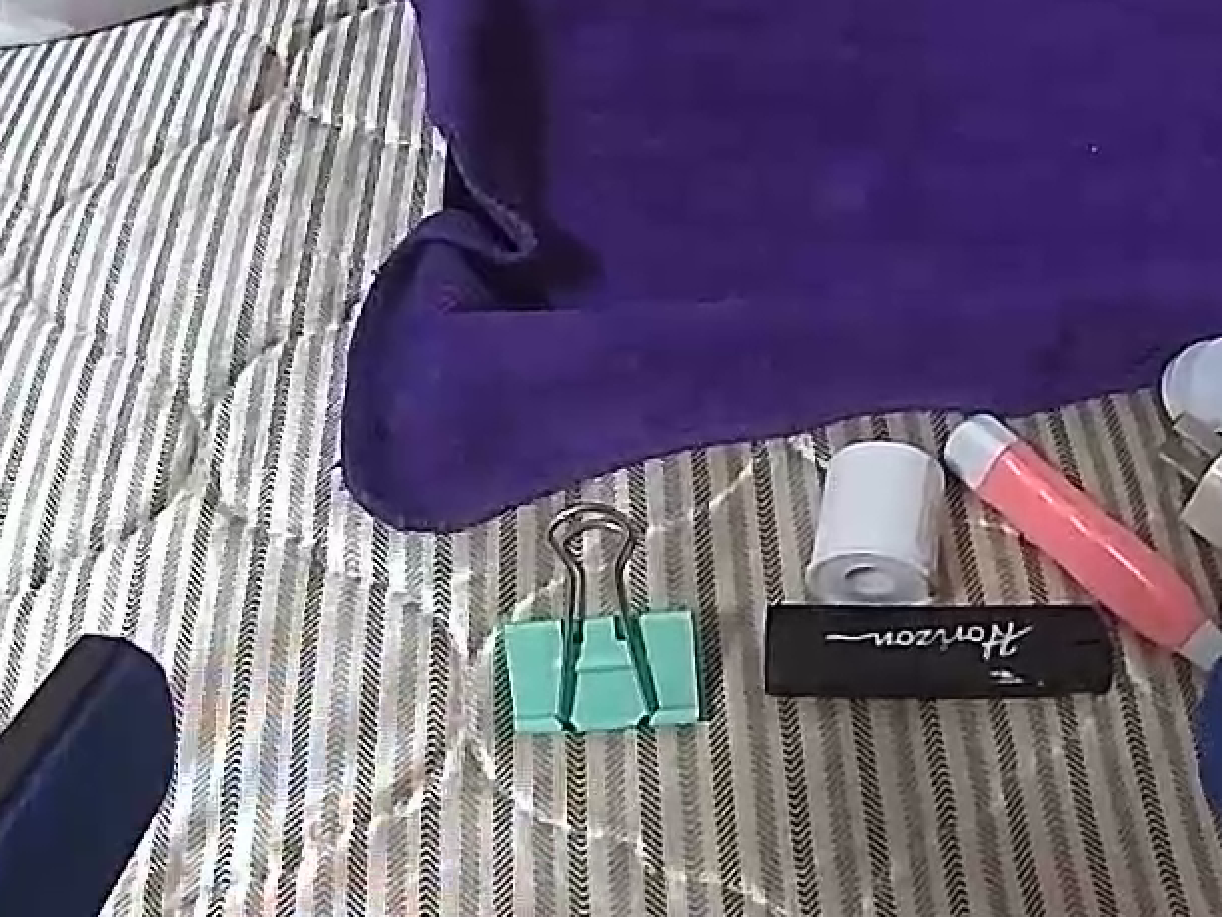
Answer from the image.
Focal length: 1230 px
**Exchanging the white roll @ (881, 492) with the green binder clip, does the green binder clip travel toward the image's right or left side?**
right

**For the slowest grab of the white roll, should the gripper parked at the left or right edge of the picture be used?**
left

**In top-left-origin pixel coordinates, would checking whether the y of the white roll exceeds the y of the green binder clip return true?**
no

